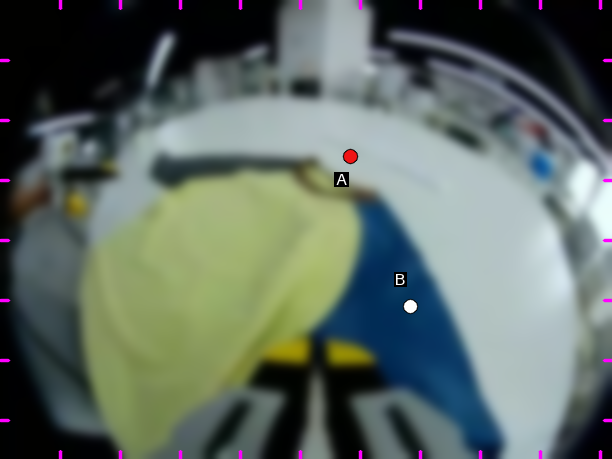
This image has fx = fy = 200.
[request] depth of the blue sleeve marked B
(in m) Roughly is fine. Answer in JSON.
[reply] {"result_m": 0.16}
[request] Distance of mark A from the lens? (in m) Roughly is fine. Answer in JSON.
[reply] {"result_m": 0.36}
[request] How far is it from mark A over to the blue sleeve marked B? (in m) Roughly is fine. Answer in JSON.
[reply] {"result_m": 0.31}
